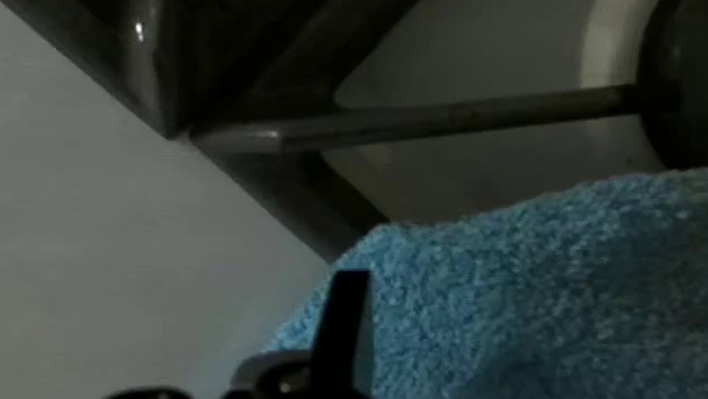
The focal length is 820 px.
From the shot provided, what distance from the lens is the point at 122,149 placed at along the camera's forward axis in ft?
0.701

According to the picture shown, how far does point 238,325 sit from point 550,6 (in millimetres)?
127

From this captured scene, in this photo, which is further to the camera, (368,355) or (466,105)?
(466,105)

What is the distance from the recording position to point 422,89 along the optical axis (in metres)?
0.229

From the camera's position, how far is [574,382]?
0.184 meters

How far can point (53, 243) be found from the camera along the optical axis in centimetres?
21.7

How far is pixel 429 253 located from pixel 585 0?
0.323 feet

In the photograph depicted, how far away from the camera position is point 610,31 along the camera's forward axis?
237 millimetres

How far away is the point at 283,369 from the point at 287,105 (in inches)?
4.03

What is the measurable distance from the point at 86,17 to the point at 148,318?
7.9 cm

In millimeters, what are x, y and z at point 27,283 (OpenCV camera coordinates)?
(-82, 21, 218)

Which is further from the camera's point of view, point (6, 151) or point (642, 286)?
point (6, 151)

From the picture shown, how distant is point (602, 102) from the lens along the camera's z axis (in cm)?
19.8

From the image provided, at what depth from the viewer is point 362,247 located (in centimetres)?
19.6

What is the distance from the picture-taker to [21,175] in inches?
8.34

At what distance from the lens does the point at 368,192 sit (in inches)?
8.92

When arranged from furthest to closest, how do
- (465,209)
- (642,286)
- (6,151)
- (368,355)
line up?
1. (465,209)
2. (6,151)
3. (642,286)
4. (368,355)

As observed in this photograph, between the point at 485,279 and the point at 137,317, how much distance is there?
0.096 meters

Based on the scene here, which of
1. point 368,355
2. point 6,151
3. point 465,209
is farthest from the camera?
point 465,209

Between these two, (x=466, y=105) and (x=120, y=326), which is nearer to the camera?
(x=466, y=105)

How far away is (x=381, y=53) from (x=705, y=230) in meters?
0.097

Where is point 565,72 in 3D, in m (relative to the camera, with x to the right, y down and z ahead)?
(0.063, -0.038, 0.236)

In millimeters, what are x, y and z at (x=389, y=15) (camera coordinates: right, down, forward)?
(10, -49, 216)
